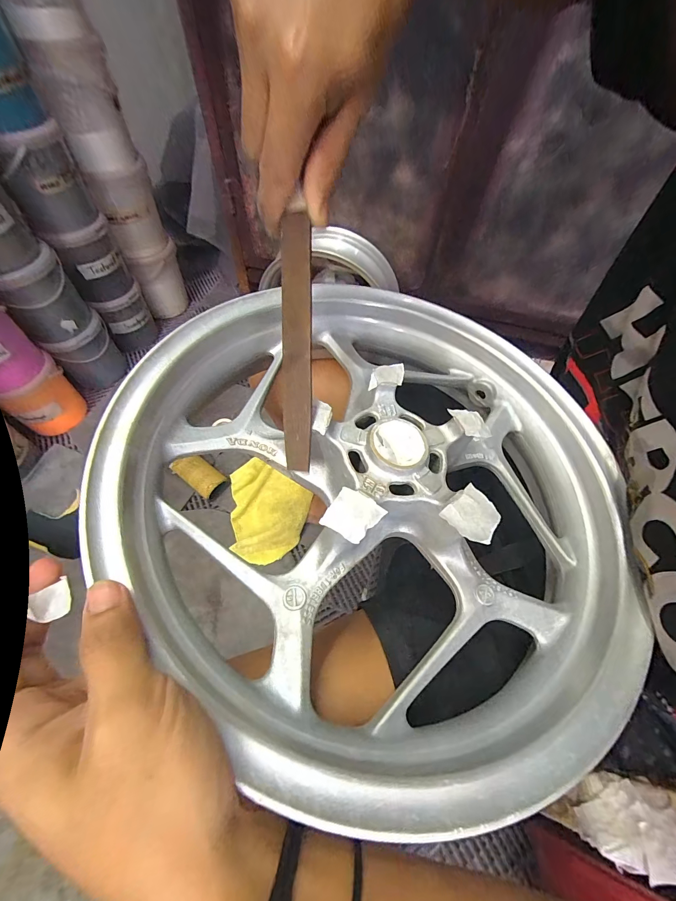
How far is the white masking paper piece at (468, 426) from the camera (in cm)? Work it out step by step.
Opposite edges: (448, 409), (487, 434)
Real size ≈ 3.5 cm
Size in the image = √((487 - 448)² + (434 - 409)²) = 46 px
Focal length ≈ 340 px
Depth = focal length · real size / size in the image = 340 · 3.5 / 46 = 25.9 cm
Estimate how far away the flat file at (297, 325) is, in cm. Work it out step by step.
Opposite edges: (297, 211), (295, 471)
Real size ≈ 16.7 cm
Size in the image = √((297 - 295)² + (471 - 211)²) = 260 px
Depth = focal length · real size / size in the image = 340 · 16.7 / 260 = 21.8 cm
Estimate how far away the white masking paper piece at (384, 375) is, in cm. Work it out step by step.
Opposite edges: (370, 378), (404, 373)
Real size ≈ 2.7 cm
Size in the image = √((404 - 370)² + (378 - 373)²) = 34 px
Depth = focal length · real size / size in the image = 340 · 2.7 / 34 = 27.0 cm
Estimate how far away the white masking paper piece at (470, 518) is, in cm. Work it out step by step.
Opposite edges: (449, 502), (491, 542)
Real size ≈ 3.6 cm
Size in the image = √((491 - 449)² + (542 - 502)²) = 58 px
Depth = focal length · real size / size in the image = 340 · 3.6 / 58 = 21.1 cm
